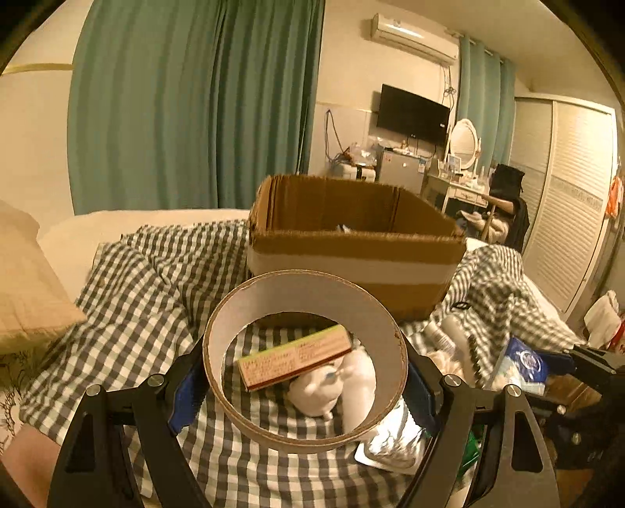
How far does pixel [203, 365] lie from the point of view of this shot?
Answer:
8 centimetres
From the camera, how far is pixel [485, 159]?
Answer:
176 centimetres
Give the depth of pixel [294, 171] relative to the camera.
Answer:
202 centimetres
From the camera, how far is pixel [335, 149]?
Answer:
190 centimetres
